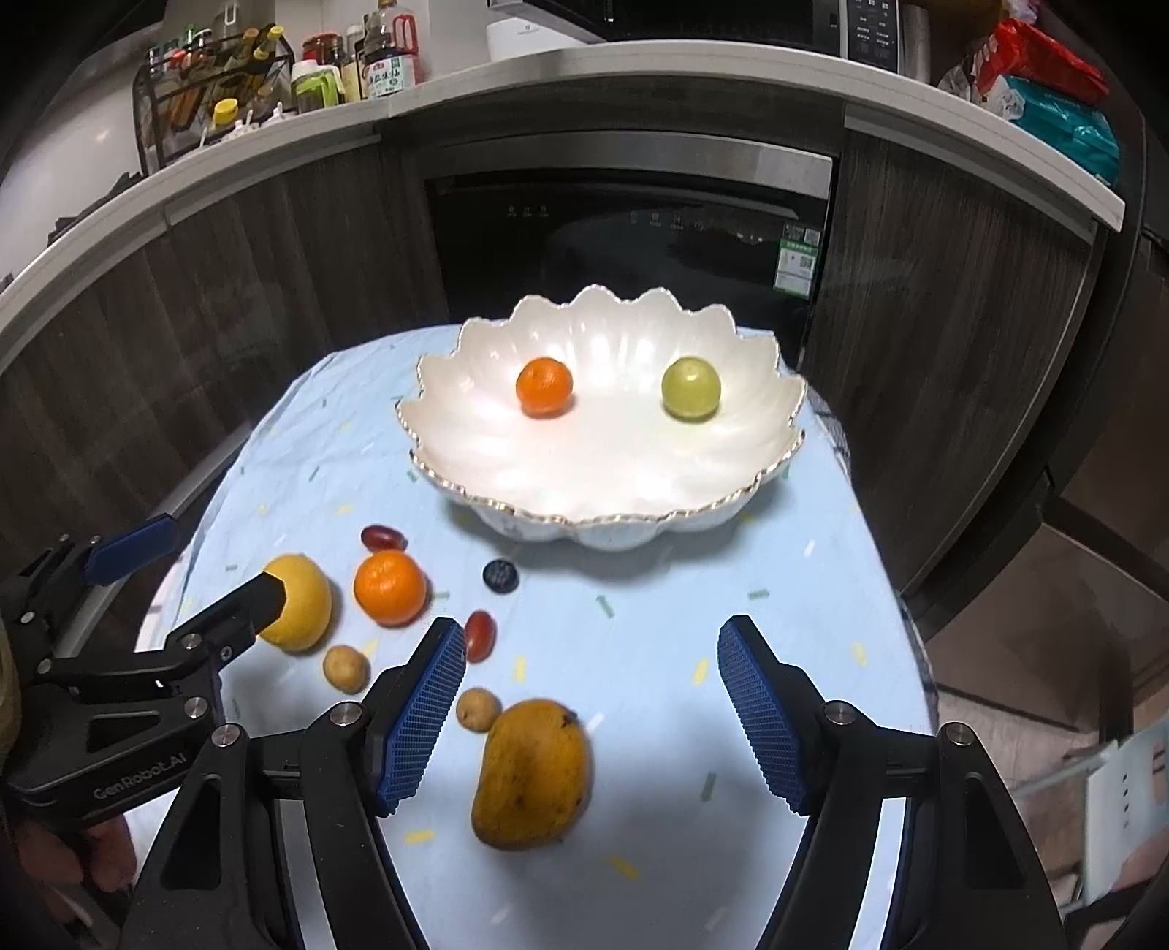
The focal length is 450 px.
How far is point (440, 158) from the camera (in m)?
0.504
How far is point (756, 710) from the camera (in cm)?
8.7
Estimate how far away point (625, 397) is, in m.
0.377
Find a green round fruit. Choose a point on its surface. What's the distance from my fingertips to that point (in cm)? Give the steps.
Where the fingertips would meet: pixel (594, 627), depth ≈ 12.9 cm
Green round fruit: pixel (692, 387), depth ≈ 32.9 cm
Ahead = object depth - fingertip depth = 32.9 - 12.9 = 20.0 cm
Right of the fingertips ≈ 7.6 cm
Down from the fingertips ≈ -12.5 cm
Total distance = sqrt(ahead^2 + right^2 + down^2) = sqrt(20.0^2 + 7.6^2 + (-12.5)^2) = 24.8 cm
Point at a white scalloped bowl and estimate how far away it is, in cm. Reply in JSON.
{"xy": [611, 473], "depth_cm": 31.8}
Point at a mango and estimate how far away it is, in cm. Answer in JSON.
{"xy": [538, 760], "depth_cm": 16.7}
